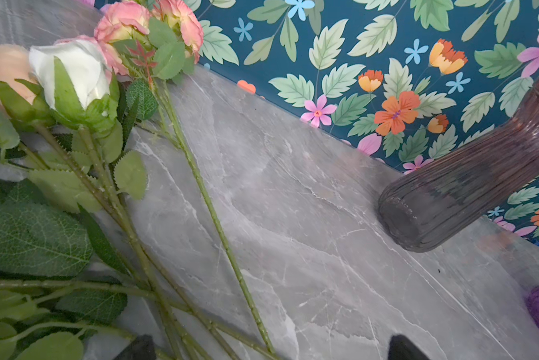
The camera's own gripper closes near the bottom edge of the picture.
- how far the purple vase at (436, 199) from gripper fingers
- 33 centimetres
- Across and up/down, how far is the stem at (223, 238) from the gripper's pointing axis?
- 5 centimetres left, then 5 centimetres down
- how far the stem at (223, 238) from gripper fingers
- 15 centimetres
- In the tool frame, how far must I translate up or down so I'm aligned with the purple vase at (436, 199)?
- 7 centimetres down
